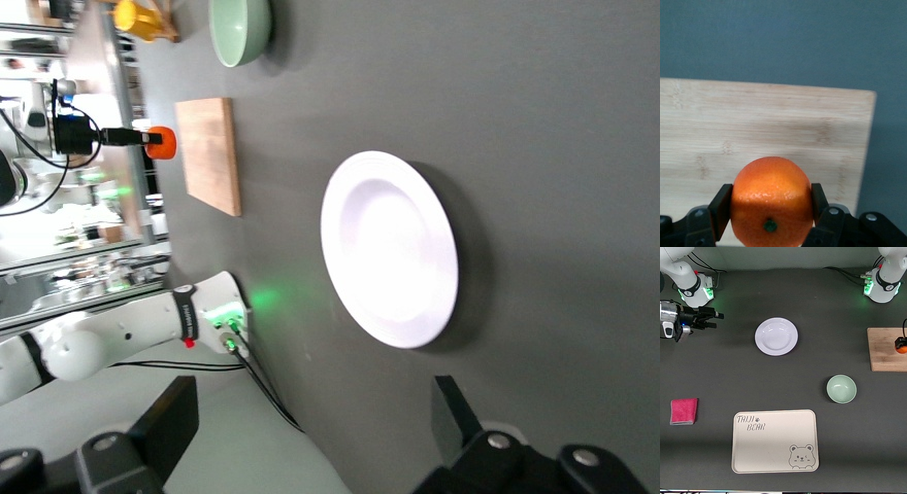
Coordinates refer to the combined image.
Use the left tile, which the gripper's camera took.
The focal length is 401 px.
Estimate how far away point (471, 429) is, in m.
0.113
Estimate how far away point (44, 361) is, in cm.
70.1
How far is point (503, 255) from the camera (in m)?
0.347
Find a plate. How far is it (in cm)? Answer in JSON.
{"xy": [391, 247], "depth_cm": 45.3}
